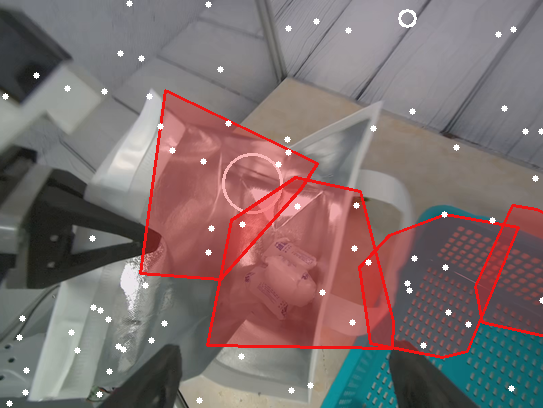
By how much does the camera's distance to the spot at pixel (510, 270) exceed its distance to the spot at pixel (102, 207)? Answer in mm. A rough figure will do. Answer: 123
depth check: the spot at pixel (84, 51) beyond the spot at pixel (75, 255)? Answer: Yes
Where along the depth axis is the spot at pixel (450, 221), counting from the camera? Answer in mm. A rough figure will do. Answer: 291
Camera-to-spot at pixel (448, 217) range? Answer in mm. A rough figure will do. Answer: 287
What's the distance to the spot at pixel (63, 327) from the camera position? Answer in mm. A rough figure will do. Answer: 166
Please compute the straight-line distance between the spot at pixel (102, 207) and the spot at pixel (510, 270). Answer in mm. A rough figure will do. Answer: 458
